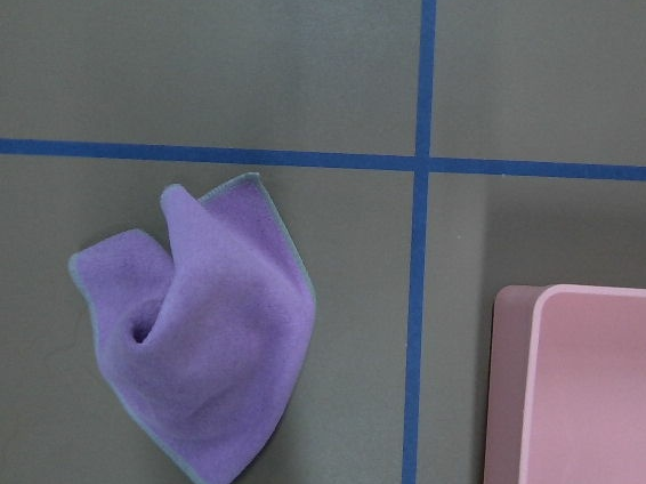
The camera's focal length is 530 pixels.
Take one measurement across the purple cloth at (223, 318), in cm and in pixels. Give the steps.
Actual size ~ 15.1 cm
Endpoints: (117, 395), (301, 263)
Size in the image = sqrt((301 - 117)**2 + (395 - 263)**2) = 226 px
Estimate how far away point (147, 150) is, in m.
0.355
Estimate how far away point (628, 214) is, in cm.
36.8
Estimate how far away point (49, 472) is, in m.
0.359
